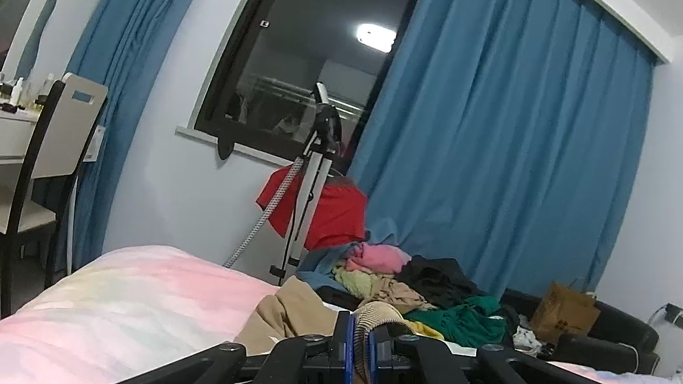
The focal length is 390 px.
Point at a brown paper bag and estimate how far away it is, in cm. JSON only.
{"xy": [566, 309], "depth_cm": 166.7}
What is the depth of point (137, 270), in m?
0.510
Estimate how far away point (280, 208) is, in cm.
139.1
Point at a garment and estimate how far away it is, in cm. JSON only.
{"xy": [441, 282], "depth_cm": 151.1}
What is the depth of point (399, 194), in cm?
172.0
